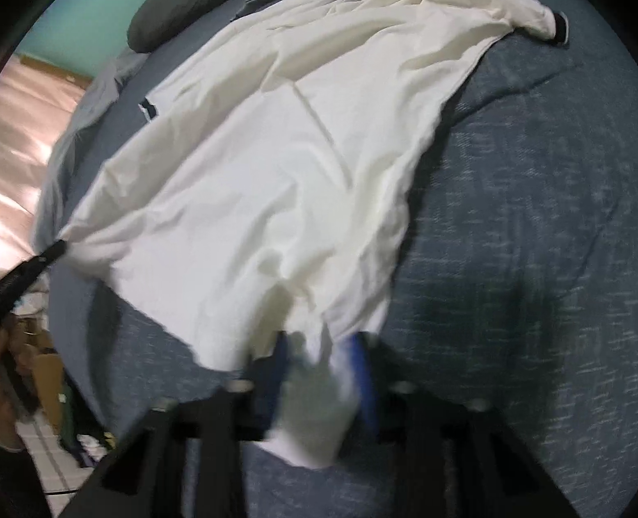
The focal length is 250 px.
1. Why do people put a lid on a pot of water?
So it boils faster.
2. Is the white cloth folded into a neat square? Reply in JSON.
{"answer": "no"}
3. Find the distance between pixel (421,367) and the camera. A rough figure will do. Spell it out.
ten centimetres
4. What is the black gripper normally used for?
It is used for grasping and moving objects.
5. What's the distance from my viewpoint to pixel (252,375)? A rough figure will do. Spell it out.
eight centimetres
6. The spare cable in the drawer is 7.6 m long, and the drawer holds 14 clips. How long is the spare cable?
7.6 m
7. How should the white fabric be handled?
Grip it gently, without tearing it.
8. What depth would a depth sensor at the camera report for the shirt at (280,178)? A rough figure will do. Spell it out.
fifteen centimetres
